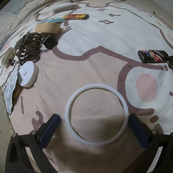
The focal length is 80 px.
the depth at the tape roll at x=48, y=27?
The tape roll at x=48, y=27 lies at roughly 0.127 m from the camera.

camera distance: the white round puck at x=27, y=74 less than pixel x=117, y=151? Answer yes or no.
no

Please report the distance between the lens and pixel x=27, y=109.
From the viewpoint of this photo, pixel x=27, y=109 is 0.114 m away.

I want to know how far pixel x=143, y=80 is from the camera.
Along the camera's viewing axis, pixel x=143, y=80 is 0.101 m out.

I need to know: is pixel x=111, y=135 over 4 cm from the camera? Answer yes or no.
yes

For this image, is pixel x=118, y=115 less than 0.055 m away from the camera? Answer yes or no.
no

